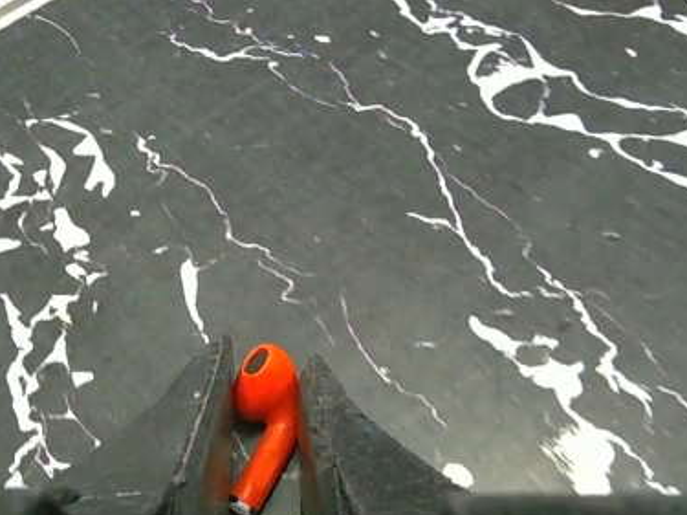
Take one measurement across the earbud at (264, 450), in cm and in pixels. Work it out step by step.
True size ≈ 3.1 cm
Edge pixels: (263, 507), (268, 346)
Size in the image = √((268 − 263)² + (507 − 346)²) = 161 px
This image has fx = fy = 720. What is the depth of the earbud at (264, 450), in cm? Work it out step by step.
Distance = focal length × true size / size in the image = 720 × 3.1 / 161 = 13.9 cm
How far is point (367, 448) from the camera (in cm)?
9.4
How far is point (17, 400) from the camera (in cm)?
16.0
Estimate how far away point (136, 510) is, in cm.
7.2
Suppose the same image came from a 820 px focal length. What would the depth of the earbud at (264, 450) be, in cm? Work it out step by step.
Distance = focal length × true size / size in the image = 820 × 3.1 / 161 = 15.8 cm
